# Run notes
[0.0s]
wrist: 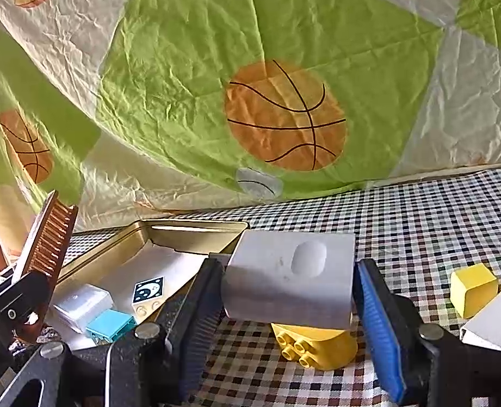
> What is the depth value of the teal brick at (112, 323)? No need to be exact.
That's 10 in.
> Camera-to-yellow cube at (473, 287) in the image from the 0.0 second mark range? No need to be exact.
About 7 in from the camera.
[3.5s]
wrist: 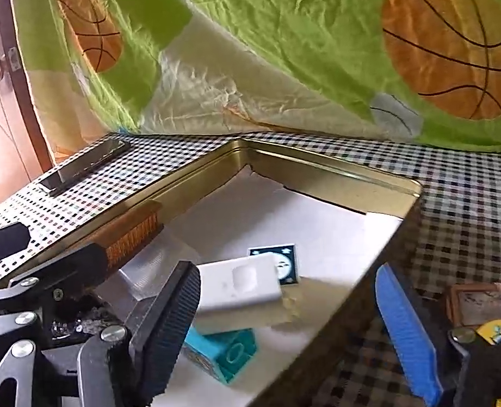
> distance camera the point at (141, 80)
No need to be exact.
The point at (141, 80) sits about 18 in away.
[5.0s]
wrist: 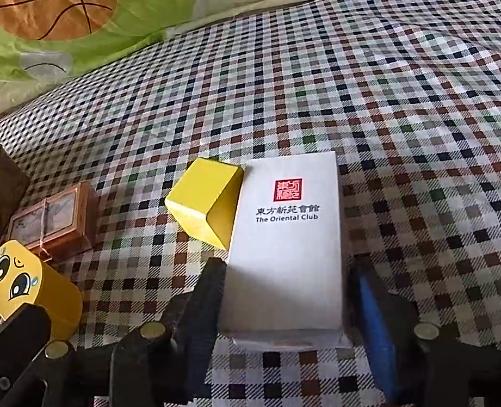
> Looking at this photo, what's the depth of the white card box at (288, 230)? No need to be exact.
5 in or so.
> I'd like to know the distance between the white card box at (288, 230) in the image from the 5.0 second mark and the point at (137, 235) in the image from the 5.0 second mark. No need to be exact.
roughly 4 in
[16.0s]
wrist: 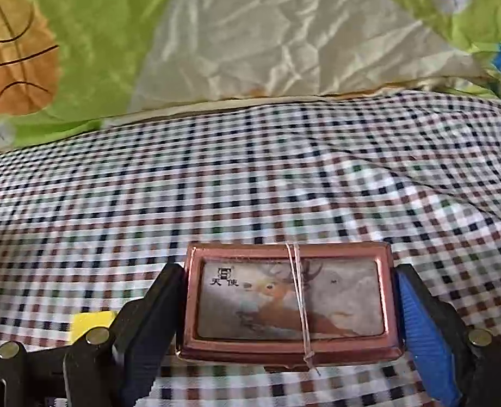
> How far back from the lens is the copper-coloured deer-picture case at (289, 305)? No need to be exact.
About 4 in from the camera.
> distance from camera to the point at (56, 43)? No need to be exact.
It's 10 in away.
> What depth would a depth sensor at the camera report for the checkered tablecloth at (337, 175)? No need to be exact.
Approximately 10 in.
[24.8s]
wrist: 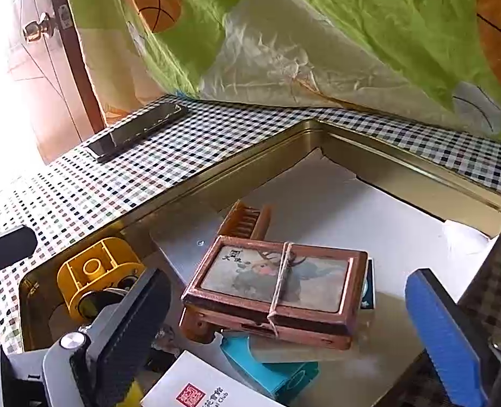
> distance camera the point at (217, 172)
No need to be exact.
The camera is 10 in from the point at (217, 172).
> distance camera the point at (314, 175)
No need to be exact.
Looks like 12 in.
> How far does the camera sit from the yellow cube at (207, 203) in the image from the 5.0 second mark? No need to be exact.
5 in.
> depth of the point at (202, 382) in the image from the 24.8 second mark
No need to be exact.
Depth: 6 in.
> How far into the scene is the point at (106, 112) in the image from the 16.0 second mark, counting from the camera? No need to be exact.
Looks like 12 in.
